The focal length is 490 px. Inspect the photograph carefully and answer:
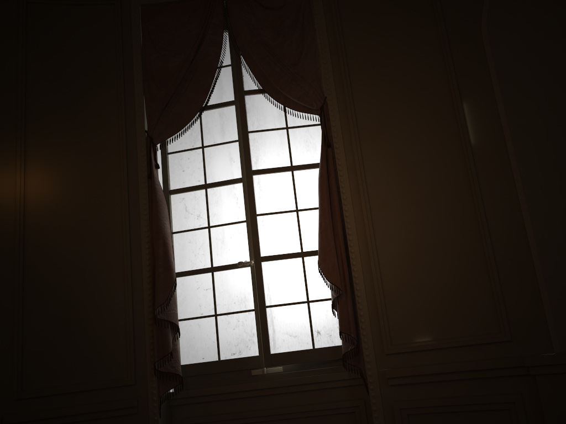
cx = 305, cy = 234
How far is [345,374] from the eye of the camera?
10.2ft

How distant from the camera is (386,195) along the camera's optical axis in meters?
3.01

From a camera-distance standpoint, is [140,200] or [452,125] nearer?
[452,125]

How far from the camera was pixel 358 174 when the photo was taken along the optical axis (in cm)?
309

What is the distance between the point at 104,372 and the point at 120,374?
10cm

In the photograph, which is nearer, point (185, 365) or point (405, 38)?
point (405, 38)

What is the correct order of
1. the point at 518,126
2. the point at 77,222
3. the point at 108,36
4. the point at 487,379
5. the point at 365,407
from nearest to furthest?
1. the point at 487,379
2. the point at 518,126
3. the point at 365,407
4. the point at 77,222
5. the point at 108,36

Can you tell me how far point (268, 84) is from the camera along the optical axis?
3459 mm

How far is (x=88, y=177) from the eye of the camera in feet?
11.0

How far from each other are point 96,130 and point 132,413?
6.33 ft

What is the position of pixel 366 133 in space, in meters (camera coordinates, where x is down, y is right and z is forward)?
(-0.65, 0.39, 3.14)

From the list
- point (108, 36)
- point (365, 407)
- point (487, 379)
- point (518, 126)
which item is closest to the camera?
point (487, 379)

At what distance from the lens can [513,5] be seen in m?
2.93

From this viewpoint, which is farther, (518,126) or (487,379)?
(518,126)

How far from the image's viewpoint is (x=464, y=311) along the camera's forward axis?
106 inches

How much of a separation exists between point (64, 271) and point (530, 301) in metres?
2.80

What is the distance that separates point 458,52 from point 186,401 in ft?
9.17

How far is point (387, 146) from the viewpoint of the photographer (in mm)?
3058

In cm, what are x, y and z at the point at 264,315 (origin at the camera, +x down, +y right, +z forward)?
(53, -27, 319)

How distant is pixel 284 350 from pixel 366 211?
1036mm

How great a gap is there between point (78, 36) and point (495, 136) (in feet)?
9.83

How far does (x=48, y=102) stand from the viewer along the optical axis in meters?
3.43

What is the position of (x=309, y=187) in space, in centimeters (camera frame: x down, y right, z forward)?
(-33, 3, 342)
